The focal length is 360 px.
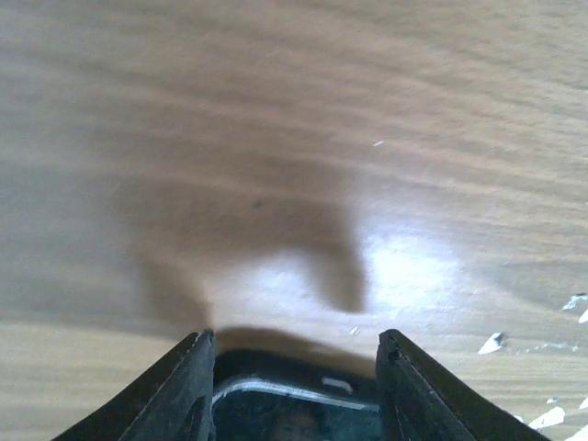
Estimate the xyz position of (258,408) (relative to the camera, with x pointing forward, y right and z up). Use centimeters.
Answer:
(9.9, -0.9, -5.1)

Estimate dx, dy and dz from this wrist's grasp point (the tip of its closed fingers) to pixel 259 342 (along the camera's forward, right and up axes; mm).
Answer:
(8, -10, 0)

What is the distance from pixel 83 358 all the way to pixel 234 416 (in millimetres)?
44

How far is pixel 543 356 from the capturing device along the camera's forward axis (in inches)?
5.02

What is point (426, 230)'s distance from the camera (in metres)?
0.094

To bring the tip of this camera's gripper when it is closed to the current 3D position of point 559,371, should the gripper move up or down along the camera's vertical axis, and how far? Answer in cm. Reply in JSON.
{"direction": "down", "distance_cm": 2.1}

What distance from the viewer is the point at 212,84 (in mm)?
71

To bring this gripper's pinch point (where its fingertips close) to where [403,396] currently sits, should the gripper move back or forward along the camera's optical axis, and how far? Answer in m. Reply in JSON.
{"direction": "back", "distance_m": 0.017}

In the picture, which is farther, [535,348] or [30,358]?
[535,348]

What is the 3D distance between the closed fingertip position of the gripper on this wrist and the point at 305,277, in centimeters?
2.0

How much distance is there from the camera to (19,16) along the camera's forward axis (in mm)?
61

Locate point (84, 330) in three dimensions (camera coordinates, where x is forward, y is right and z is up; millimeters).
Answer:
(93, -54, -28)

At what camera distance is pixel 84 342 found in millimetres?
95

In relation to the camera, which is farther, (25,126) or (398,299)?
(398,299)

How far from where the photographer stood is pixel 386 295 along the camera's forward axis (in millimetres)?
103

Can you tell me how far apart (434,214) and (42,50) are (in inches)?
3.57

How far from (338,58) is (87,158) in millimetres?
55

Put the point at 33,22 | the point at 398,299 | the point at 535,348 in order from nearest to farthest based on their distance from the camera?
the point at 33,22 < the point at 398,299 < the point at 535,348

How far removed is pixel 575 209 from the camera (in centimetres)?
9.9

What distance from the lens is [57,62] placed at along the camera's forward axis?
65 mm

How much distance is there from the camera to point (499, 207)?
3.72 inches

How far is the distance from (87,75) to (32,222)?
35 millimetres

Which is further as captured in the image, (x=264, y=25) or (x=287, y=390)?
(x=287, y=390)

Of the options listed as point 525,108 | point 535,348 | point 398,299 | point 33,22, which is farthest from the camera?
point 535,348

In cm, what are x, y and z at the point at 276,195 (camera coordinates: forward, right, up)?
(8.4, -0.4, 0.7)

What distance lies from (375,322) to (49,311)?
0.087 m
